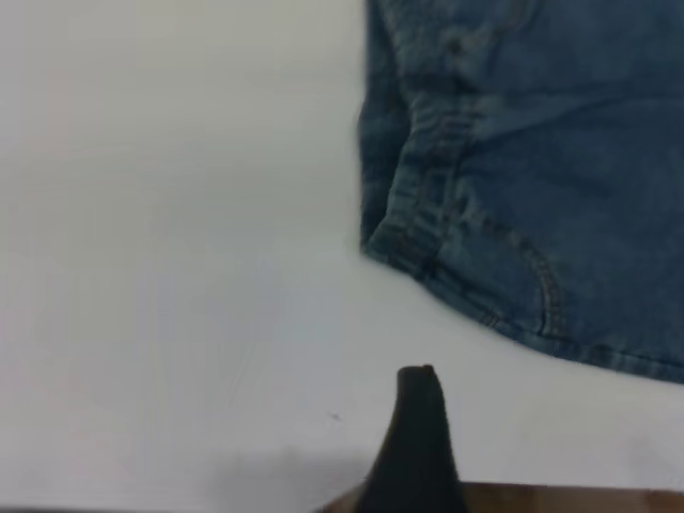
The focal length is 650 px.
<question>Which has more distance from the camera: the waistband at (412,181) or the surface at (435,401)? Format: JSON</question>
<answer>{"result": "waistband at (412,181)"}</answer>
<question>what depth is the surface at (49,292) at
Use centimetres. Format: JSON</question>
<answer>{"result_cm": 41.0}</answer>
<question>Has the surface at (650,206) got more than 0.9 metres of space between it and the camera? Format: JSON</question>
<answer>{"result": false}</answer>
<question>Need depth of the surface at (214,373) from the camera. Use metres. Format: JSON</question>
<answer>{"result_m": 0.400}</answer>
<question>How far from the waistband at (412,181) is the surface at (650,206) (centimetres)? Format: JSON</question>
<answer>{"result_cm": 15.9}</answer>
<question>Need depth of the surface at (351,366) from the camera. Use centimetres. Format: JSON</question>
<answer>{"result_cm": 40.8}</answer>
